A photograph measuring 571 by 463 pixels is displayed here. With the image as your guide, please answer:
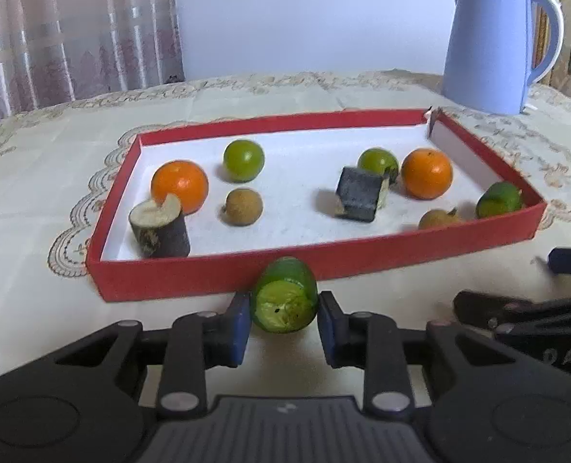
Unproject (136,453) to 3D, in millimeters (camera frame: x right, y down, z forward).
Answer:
(-24, 36, 47)

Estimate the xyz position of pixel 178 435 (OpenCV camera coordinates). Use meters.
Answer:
(-0.018, 0.035, 0.052)

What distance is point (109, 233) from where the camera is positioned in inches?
8.50

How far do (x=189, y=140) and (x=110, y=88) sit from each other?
2.855 ft

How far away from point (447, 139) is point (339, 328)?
0.299 meters

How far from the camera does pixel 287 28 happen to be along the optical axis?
103.1 cm

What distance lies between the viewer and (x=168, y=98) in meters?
0.508

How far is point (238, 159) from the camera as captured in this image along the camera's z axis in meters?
0.278

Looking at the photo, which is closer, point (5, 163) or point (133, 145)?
point (133, 145)

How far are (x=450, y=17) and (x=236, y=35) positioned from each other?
2.324 ft

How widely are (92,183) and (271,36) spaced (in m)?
0.968

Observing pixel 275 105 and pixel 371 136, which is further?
pixel 275 105

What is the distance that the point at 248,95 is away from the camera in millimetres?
507

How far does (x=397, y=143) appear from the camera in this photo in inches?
13.88

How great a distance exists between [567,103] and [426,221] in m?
0.707

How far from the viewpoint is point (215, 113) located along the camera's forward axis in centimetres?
44.6

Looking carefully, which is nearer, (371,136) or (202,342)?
(202,342)

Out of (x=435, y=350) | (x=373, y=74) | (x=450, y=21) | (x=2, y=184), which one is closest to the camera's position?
(x=435, y=350)

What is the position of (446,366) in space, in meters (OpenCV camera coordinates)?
(0.037, 0.032, 0.073)

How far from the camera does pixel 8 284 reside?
0.657ft

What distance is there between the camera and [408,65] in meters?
1.008

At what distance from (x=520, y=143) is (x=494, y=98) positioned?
0.137 meters

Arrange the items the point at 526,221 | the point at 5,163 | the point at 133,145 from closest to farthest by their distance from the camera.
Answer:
1. the point at 526,221
2. the point at 133,145
3. the point at 5,163
